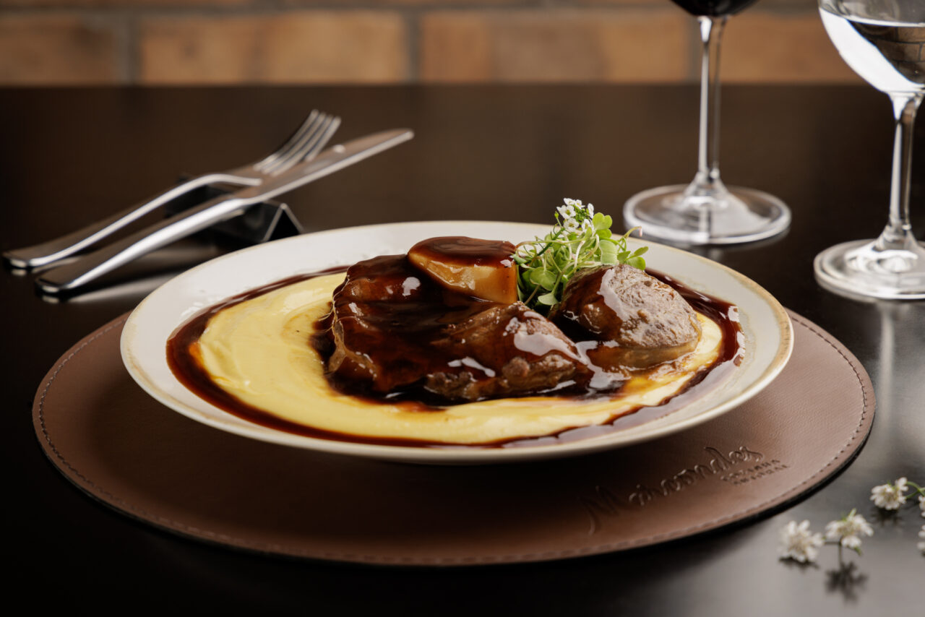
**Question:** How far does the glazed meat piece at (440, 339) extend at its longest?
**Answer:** About 0.101 meters.

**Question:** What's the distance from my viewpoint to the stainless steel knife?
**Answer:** About 0.858 meters.

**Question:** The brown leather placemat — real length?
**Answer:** About 0.292 meters.

